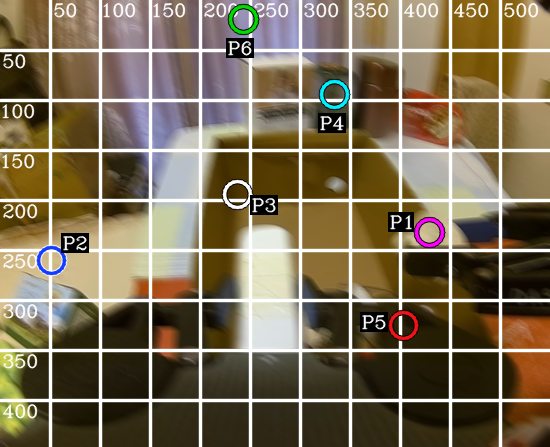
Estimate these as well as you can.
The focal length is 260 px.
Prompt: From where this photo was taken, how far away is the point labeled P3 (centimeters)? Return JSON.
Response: {"value_cm": 39.1}

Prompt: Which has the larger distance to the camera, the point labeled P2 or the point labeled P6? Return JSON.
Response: {"value": "point labeled P6"}

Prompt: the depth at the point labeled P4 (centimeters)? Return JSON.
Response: {"value_cm": 49.4}

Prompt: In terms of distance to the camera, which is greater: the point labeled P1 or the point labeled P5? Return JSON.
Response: {"value": "point labeled P1"}

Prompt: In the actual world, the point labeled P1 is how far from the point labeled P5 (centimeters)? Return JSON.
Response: {"value_cm": 10.7}

